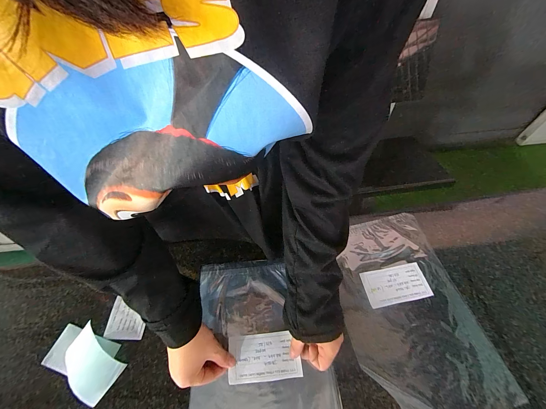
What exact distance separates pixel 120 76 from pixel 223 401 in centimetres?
39.5

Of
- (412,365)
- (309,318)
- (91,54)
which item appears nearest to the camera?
(91,54)

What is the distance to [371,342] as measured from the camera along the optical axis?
35.2 cm

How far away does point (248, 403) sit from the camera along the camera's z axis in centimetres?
32.1

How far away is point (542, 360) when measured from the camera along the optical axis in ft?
1.070

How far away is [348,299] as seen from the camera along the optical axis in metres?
0.383

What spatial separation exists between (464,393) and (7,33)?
1.784ft

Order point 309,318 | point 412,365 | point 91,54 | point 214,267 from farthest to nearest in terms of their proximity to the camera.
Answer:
point 214,267 > point 412,365 > point 309,318 > point 91,54

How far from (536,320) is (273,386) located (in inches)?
16.12

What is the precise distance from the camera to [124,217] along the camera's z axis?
189 mm

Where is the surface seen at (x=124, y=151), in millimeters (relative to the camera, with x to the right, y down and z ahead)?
(-98, -35, 153)

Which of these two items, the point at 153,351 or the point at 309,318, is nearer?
the point at 309,318

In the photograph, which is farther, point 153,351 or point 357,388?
point 153,351

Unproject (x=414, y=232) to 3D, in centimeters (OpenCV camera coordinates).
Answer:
(26.9, 5.3, 44.3)

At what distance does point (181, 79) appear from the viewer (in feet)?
0.400

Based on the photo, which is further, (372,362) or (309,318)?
(372,362)

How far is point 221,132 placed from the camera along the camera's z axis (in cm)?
12.7

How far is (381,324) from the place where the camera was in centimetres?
36.4

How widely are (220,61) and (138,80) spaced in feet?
0.172

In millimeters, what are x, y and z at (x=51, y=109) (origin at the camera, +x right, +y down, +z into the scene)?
(-123, -53, 129)

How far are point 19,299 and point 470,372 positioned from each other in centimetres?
73.8

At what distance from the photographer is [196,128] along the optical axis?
4.99 inches

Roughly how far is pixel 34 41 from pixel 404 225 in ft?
1.689
